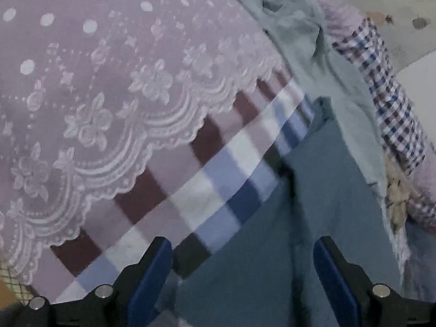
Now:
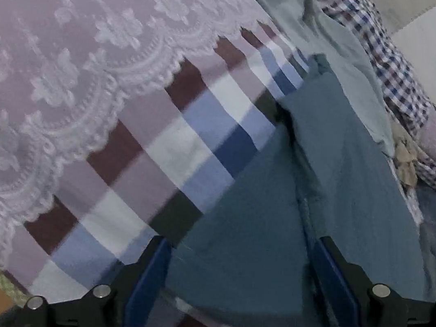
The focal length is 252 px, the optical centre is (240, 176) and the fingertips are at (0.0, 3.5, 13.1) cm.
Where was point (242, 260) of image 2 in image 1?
[239, 293]
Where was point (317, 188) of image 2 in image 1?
[308, 237]
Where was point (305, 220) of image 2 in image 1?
[295, 262]
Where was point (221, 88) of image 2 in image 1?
[237, 144]
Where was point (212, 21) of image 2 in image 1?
[233, 73]
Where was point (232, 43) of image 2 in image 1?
[249, 97]
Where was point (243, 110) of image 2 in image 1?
[253, 165]
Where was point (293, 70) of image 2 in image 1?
[299, 120]
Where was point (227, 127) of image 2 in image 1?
[239, 181]
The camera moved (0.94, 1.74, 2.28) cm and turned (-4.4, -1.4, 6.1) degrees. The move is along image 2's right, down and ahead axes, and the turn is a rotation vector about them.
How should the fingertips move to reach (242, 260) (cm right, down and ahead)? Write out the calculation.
Match in image 1: (239, 293)
Lens distortion: noticeable, but triangulation still works here
Corrected for the turn = (239, 293) rotated by (4.4, 1.4, -6.1) degrees = (256, 270)
Disparity in x = 256 - 242 = 14 px
Pixels from centre = 256 - 240 = 16 px
Depth = (focal length * move right - pixels from centre * move ahead) / disparity = (252 * 0.94 - 16 * 2.28) / 14 = (236.88 - 36.48) / 14 = 200.4 / 14 = 14.3 cm
Right of the camera ~ 0.2 cm
Down from the camera ~ 5.0 cm
From the fingertips = (right, down, depth) - fingertips = (0.2, 5.0, 14.3) - (0.0, 3.5, 13.1) = (0.2, 1.5, 1.2) cm
Would the fingertips close on that exact spot? maybe
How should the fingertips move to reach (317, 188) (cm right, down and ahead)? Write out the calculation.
Match in image 1: (308, 237)
Lens distortion: too large to triangulate
Estimated depth ~ 15.7 cm
Right of the camera ~ 5.0 cm
Down from the camera ~ 0.8 cm
From the fingertips = (right, down, depth) - fingertips = (5.0, 0.8, 15.7) - (0.0, 3.5, 13.1) = (5.0, -2.7, 2.6) cm
Would the fingertips close on that exact spot? no
